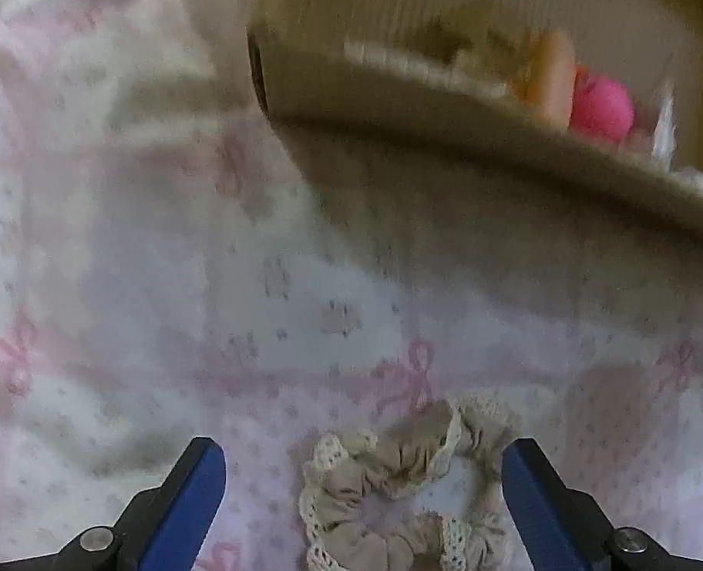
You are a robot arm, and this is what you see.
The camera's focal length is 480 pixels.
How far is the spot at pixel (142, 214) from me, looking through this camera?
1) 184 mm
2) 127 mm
2
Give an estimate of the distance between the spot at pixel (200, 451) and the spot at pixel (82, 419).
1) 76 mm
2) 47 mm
2
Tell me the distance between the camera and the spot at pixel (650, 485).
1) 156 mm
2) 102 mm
1
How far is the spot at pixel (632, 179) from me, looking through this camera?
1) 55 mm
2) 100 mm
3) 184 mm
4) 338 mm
2
